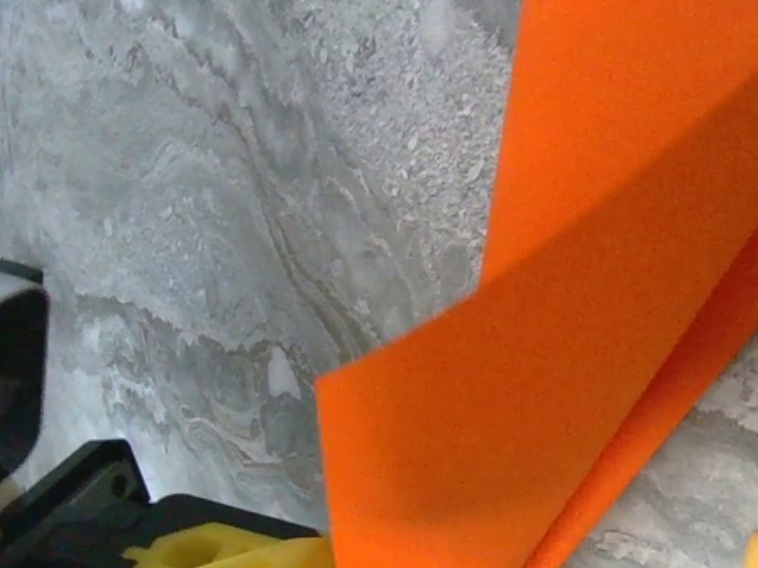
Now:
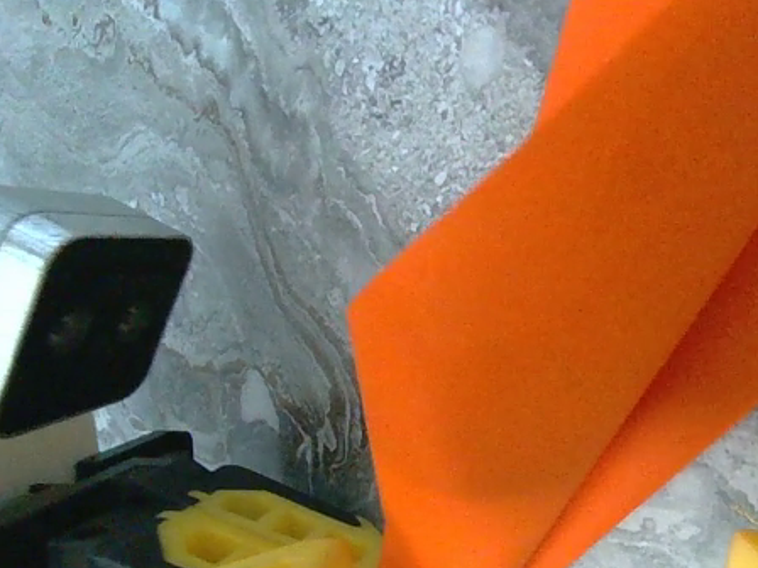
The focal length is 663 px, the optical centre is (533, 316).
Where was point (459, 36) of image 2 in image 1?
[417, 9]
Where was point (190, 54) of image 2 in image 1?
[204, 65]
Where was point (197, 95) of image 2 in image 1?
[212, 101]
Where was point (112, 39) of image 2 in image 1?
[141, 62]
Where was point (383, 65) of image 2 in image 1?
[358, 47]
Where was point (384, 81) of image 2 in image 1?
[360, 62]
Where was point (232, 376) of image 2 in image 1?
[260, 355]
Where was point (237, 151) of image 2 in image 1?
[248, 146]
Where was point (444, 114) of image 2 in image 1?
[410, 83]
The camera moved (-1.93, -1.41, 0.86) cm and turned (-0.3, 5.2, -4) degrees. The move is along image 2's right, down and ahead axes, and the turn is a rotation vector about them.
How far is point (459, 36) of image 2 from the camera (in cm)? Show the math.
Same point in image 1: (417, 9)
Lens distortion: small
With the camera's turn undone = (417, 9) rotated by (0.3, -5.2, 4) degrees = (376, -11)
Parallax in x = 376 − 459 = -83 px
Pixels from centre = 376 − 533 = -157 px
Depth = (focal length × move right − pixels from centre × move ahead) / parallax = (663 × (-1.93) − (-157) × 0.86) / (-83) = (-1279.59 − (-135.02)) / (-83) = -1144.57 / (-83) = 13.8 cm
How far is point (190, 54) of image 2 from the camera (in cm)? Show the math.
Same point in image 1: (204, 65)
Lens distortion: small
With the camera's turn undone = (204, 65) rotated by (0.3, -5.2, 4) degrees = (144, 23)
Parallax in x = 144 − 190 = -46 px
Pixels from centre = 144 − 533 = -389 px
Depth = (focal length × move right − pixels from centre × move ahead) / parallax = (663 × (-1.93) − (-389) × 0.86) / (-46) = (-1279.59 − (-334.54)) / (-46) = -945.05 / (-46) = 20.5 cm
